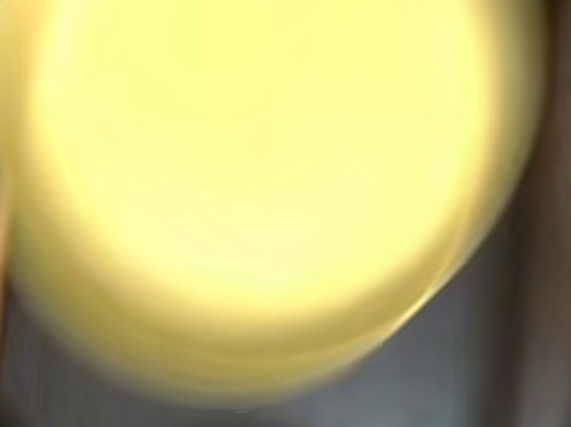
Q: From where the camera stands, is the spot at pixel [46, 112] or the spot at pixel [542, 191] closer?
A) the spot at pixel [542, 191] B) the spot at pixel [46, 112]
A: A)
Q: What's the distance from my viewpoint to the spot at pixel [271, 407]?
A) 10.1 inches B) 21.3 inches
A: A)
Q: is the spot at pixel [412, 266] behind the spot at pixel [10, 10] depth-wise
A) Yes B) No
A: B)
